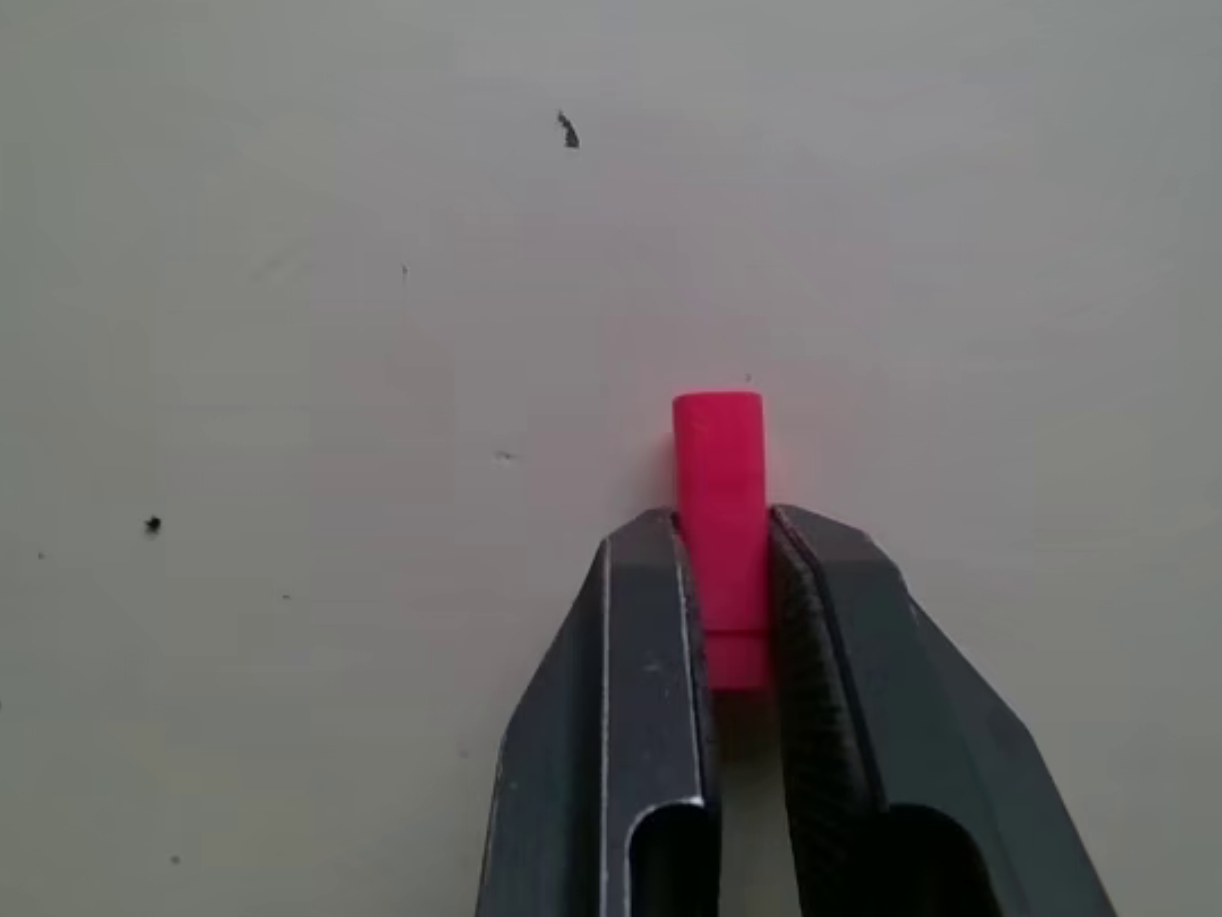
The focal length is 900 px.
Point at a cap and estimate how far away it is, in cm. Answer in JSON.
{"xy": [720, 506], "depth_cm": 9.7}
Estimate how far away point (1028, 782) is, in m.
0.06
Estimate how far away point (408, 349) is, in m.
0.12
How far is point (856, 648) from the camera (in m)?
0.07
